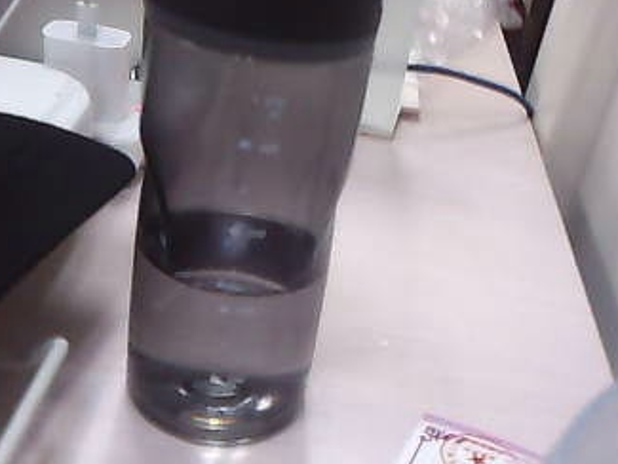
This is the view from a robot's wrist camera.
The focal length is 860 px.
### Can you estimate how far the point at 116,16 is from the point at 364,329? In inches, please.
Around 11.2 inches

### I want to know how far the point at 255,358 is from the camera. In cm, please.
Around 29.8 centimetres

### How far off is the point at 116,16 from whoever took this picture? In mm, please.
Around 557 millimetres

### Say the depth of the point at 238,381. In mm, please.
Around 301 millimetres

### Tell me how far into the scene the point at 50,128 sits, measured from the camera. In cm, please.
Around 38.0 centimetres

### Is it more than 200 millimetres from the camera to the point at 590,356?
Yep

